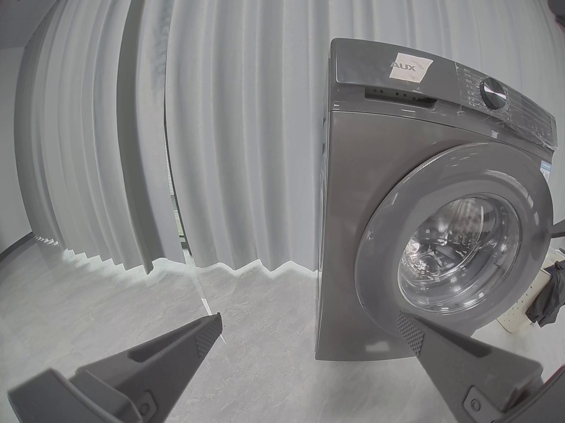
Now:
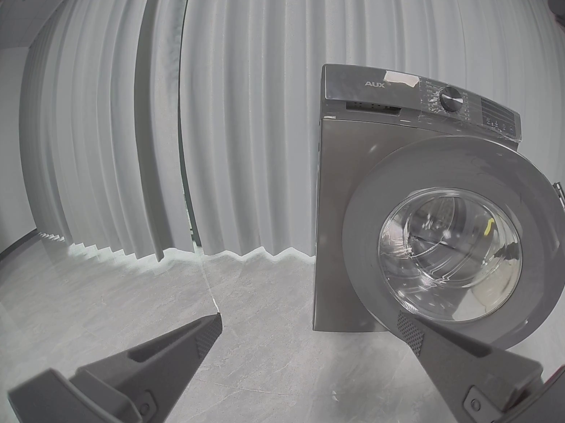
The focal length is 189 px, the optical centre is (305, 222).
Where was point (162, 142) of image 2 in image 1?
[148, 143]
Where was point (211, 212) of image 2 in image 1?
[203, 221]
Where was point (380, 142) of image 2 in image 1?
[409, 144]
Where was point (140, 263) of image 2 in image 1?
[130, 274]
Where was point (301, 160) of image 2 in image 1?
[302, 163]
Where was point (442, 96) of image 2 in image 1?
[483, 89]
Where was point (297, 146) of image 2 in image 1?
[297, 147]
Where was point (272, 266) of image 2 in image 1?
[269, 281]
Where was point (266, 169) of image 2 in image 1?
[262, 173]
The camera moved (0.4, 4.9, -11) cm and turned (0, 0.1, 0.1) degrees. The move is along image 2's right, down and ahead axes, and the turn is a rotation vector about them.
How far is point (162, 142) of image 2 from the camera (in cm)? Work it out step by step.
Match in image 1: (148, 143)
Lens distortion: too large to triangulate
Estimated depth ≈ 80.1 cm
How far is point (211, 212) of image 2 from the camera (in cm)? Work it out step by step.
Match in image 1: (203, 221)
Lens distortion: too large to triangulate
Estimated depth ≈ 103.3 cm
